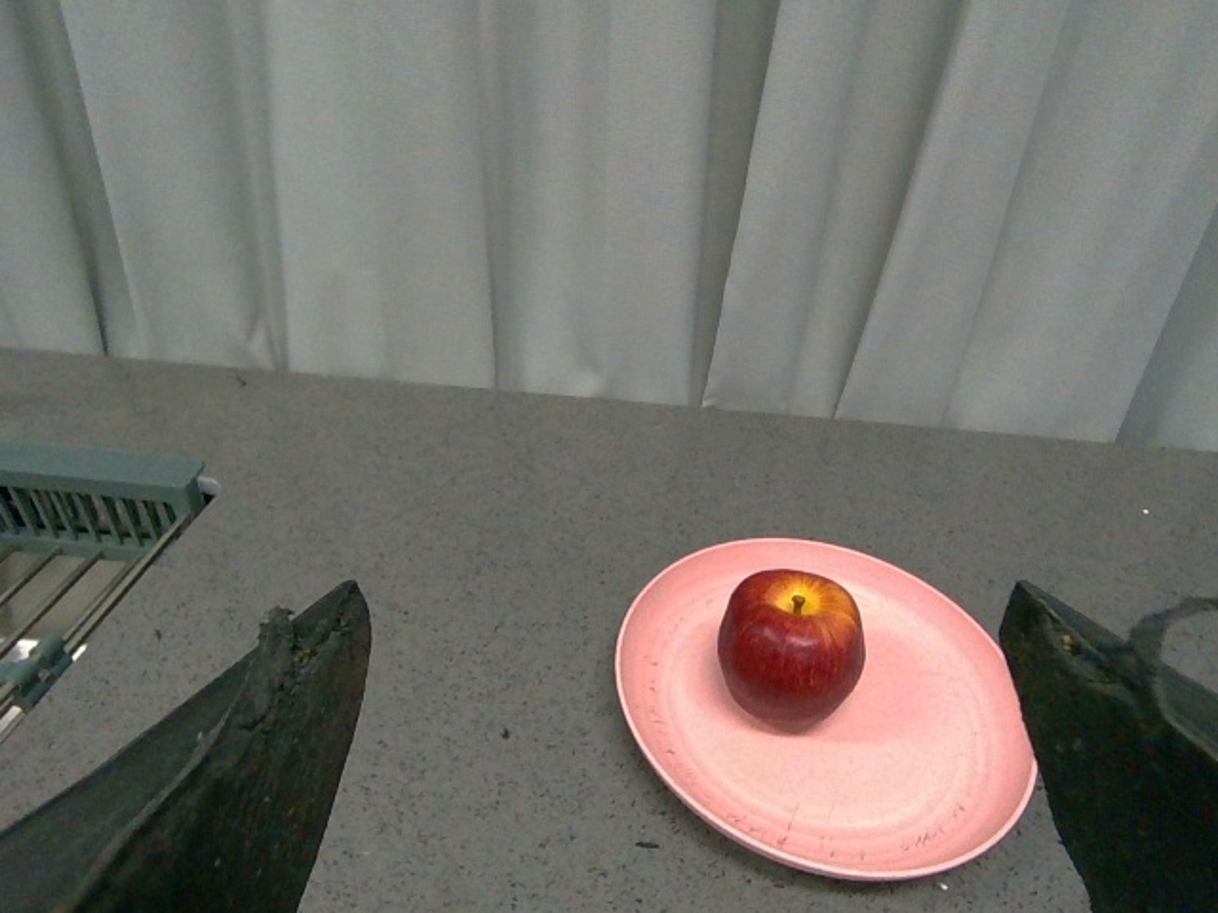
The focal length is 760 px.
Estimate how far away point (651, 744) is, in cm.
38.4
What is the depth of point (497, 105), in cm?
61.8
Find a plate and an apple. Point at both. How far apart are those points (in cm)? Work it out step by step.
Plate: at (935, 763), depth ≈ 40.0 cm
Apple: at (790, 645), depth ≈ 37.5 cm
Offset across the image ≈ 10.8 cm
Depth offset = 40.0 - 37.5 = 2.5 cm
Distance = sqrt(offset across the image^2 + depth offset^2) = sqrt(10.8^2 + 2.5^2) = 11.1 cm
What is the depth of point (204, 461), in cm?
62.6
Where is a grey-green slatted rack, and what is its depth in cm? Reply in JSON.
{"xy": [86, 516], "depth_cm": 62.5}
